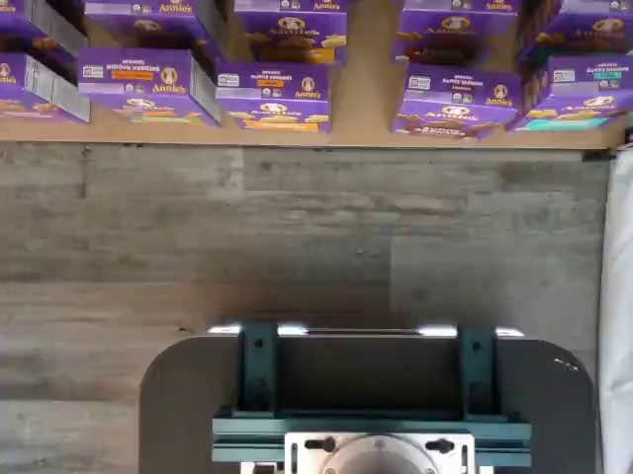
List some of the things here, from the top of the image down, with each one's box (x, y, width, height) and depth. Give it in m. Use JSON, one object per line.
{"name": "purple snack box", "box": [233, 0, 115, 63], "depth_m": 0.784}
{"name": "purple snack box", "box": [393, 0, 128, 65], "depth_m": 0.771}
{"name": "purple snack box", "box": [517, 0, 116, 64], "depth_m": 0.755}
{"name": "purple snack box", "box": [85, 0, 142, 62], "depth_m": 0.760}
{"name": "purple snack box", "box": [0, 0, 88, 79], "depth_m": 0.787}
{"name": "wooden shelf", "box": [0, 0, 623, 149], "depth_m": 0.919}
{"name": "purple snack box", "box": [78, 48, 144, 77], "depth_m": 0.725}
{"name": "purple snack box", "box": [0, 53, 90, 70], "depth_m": 0.758}
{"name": "purple snack box", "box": [512, 54, 121, 77], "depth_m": 0.722}
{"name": "purple snack box", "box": [217, 62, 114, 70], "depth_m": 0.723}
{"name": "purple snack box", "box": [393, 64, 127, 74], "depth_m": 0.720}

